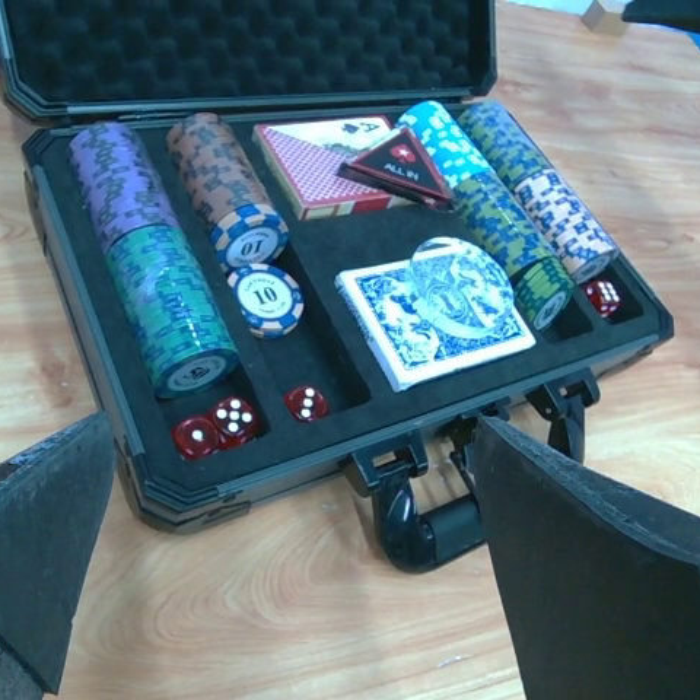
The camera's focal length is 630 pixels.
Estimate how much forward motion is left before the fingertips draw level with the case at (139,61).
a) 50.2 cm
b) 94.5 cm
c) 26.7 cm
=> c) 26.7 cm
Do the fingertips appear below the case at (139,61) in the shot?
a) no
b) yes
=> b) yes
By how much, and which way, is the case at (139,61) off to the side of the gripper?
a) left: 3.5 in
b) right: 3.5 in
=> a) left: 3.5 in
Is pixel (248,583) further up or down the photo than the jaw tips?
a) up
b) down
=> b) down
